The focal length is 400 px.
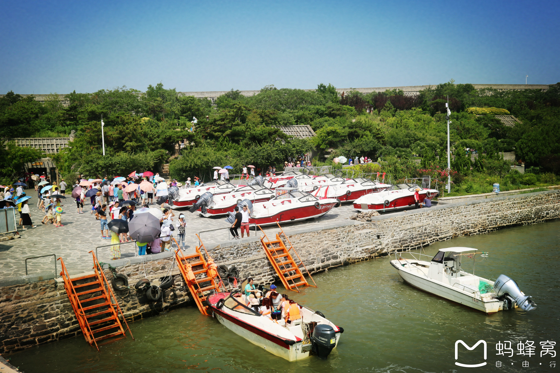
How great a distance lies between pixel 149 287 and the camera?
38.6ft

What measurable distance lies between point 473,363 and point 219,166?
74.9 feet

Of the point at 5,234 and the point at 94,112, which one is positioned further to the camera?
the point at 94,112

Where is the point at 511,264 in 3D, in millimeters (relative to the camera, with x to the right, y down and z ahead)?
(9513, 3225, 16469)

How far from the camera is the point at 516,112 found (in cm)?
5425

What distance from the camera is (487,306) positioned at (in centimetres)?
1196

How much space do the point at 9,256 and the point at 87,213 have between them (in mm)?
7428

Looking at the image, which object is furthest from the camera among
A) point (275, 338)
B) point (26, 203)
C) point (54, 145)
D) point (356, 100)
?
point (356, 100)

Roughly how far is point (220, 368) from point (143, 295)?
3.72m

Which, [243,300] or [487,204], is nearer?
[243,300]

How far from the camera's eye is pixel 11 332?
970cm

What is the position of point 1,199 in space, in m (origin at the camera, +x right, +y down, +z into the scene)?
(-9.88, 0.48, 14.22)

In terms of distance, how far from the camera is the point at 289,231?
1563cm

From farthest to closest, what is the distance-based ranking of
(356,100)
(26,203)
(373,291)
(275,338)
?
(356,100) → (26,203) → (373,291) → (275,338)

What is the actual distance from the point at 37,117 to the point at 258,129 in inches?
1005

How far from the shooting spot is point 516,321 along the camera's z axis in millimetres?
11703

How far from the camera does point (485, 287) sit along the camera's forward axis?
12.6 metres

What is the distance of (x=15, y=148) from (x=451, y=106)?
50.5m

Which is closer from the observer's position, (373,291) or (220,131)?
(373,291)

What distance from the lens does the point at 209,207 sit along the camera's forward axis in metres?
18.6

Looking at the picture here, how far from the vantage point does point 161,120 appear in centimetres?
4744

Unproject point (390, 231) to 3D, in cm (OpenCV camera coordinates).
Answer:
(517, 211, 1872)

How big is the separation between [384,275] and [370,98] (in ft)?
165
